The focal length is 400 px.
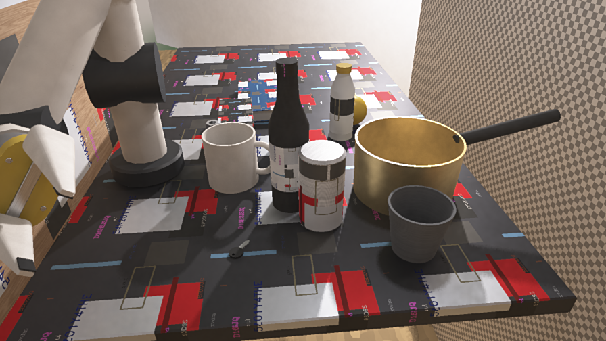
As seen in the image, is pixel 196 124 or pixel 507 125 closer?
pixel 507 125

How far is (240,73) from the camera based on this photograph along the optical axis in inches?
47.21

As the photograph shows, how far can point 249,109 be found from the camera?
77.5 cm

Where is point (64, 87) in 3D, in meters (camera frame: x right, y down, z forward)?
(-0.301, -0.105, 0.502)

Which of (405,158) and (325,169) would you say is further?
(405,158)

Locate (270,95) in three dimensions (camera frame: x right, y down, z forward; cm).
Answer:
(-8.0, -18.5, 97.5)

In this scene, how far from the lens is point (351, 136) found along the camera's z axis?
0.834 meters

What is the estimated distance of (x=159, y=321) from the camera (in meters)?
0.455

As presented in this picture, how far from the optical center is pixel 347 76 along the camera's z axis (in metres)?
0.765

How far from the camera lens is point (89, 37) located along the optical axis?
526 mm

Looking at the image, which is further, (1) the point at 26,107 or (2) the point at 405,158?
(2) the point at 405,158

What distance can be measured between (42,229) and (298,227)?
20.41 inches

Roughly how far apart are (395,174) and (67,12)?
18.92 inches

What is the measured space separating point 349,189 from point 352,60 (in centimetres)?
74.2

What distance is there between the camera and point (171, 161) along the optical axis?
69.4cm

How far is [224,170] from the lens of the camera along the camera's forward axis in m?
0.645

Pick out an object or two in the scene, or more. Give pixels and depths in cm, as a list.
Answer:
- mug (232, 160): 63.5 cm
- pot (420, 150): 71.6 cm
- cup (421, 210): 55.9 cm
- can (321, 185): 53.4 cm

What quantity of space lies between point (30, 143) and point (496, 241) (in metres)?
0.569
